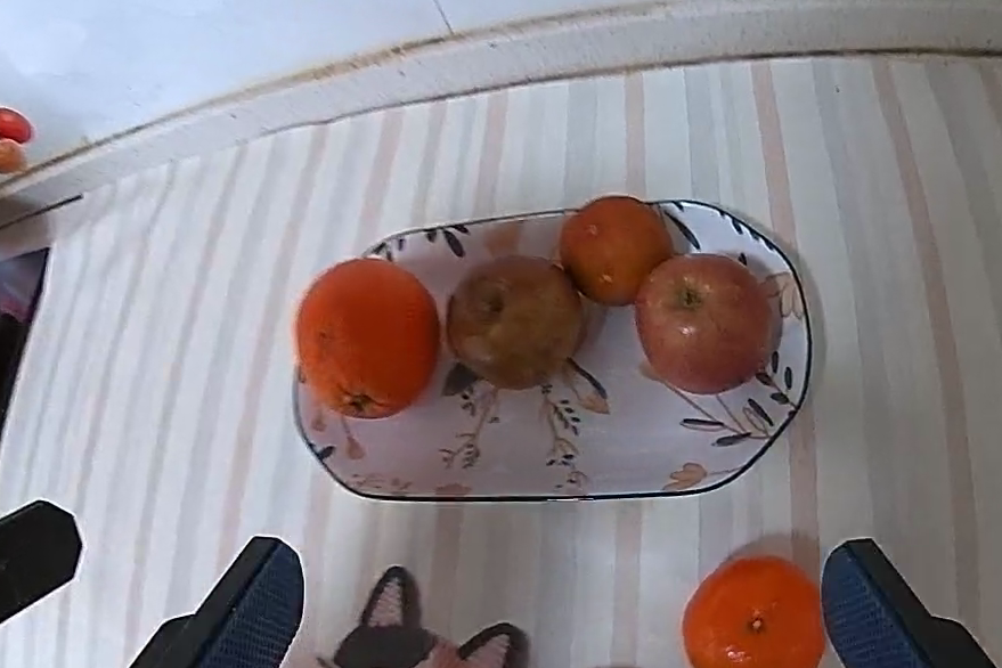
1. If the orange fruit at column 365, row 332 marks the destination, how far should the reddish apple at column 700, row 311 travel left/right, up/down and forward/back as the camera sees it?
5.9 inches left; 0.3 inches down; 1.2 inches forward
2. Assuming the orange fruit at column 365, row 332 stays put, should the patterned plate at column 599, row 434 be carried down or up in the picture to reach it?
up
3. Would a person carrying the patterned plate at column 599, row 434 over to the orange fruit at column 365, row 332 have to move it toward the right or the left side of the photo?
left
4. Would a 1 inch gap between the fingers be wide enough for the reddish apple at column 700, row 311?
no
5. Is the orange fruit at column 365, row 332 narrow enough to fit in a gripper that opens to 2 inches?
no
